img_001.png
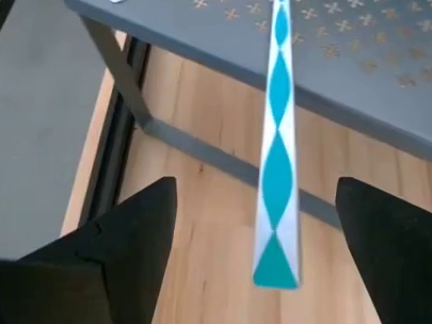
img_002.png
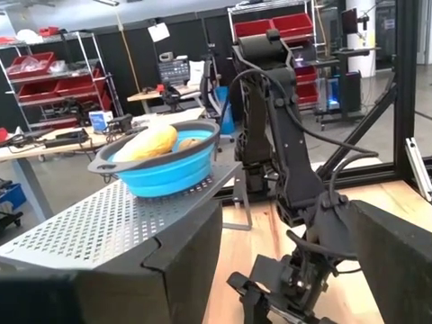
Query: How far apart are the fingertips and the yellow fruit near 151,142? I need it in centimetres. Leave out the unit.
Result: 39.7
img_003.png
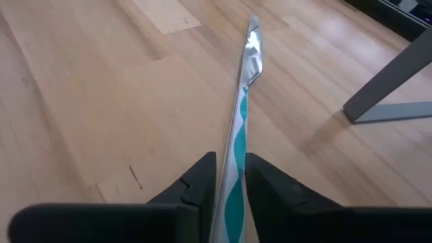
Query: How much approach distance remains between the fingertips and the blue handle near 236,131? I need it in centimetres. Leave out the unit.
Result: 2.3
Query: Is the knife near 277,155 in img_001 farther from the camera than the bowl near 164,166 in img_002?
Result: No.
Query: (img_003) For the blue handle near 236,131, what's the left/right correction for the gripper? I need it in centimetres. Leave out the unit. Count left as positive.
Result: -0.3
